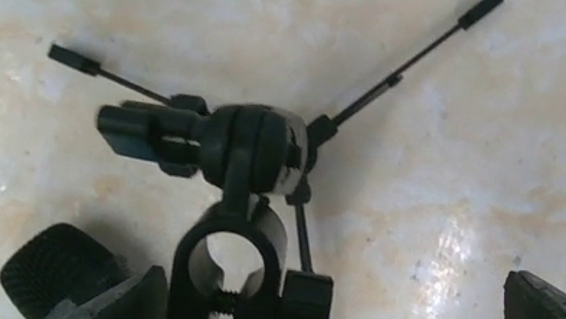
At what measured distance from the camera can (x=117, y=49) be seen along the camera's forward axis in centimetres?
31.5

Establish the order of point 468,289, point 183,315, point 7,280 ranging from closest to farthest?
point 183,315, point 7,280, point 468,289

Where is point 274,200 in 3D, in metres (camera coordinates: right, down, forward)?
(-0.003, 0.021, 0.311)

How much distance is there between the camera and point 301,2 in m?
0.310

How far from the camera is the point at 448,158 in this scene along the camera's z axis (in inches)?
12.03

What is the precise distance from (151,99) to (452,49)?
15.0cm

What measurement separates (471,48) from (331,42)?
69mm

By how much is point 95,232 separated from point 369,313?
14.2 cm

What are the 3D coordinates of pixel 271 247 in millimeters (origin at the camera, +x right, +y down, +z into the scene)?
(-2, 21, 146)

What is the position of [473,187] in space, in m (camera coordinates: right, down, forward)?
(0.096, 0.014, 0.305)

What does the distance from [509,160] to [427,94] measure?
5.3 cm

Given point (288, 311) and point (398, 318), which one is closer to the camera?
point (288, 311)

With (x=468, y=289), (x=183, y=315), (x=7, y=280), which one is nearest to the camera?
(x=183, y=315)

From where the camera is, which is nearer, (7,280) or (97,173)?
(7,280)

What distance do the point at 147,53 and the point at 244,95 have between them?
0.166 ft

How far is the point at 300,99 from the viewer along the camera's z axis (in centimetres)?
31.0

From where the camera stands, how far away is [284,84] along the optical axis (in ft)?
1.019

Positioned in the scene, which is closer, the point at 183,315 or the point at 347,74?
the point at 183,315

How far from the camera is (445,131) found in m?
0.306

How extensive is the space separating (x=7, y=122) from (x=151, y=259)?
0.096 m

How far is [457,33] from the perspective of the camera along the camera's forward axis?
30.5cm

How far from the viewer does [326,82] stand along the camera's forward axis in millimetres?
309

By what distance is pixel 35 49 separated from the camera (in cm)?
31.8
